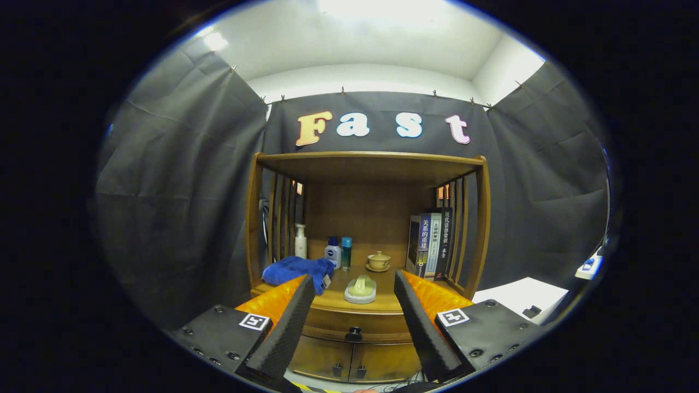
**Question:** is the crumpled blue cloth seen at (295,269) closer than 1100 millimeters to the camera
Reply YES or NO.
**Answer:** YES

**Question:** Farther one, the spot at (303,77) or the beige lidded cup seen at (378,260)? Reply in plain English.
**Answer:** Of the spot at (303,77) and the beige lidded cup seen at (378,260), the one sitting further away is the spot at (303,77).

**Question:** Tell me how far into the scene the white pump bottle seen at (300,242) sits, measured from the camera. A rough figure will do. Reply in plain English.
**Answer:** In this image, the depth of the white pump bottle seen at (300,242) is roughly 637 millimeters.

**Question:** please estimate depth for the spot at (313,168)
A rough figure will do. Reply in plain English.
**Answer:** In this image, the depth of the spot at (313,168) is roughly 492 millimeters.

